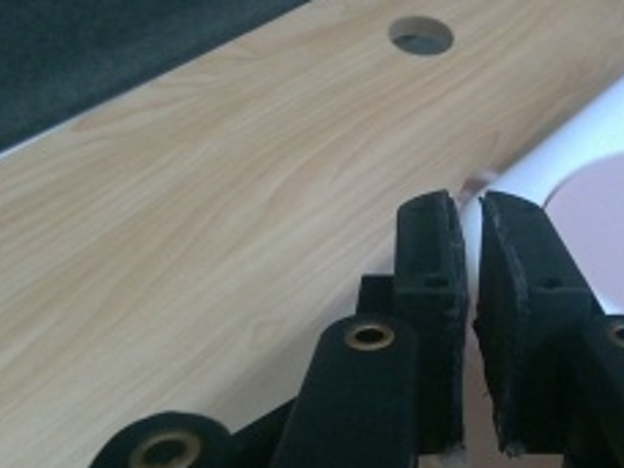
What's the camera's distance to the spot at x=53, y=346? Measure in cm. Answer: About 30.2cm.
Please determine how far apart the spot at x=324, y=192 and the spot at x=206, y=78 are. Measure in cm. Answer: Somewhere around 12.8cm.
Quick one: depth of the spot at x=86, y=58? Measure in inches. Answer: Maybe 54.3in.
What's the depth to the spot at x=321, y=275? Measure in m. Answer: I'd estimate 0.320m.
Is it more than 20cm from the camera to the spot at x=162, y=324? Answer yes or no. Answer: yes
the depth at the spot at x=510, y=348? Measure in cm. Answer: 7.9cm or so.
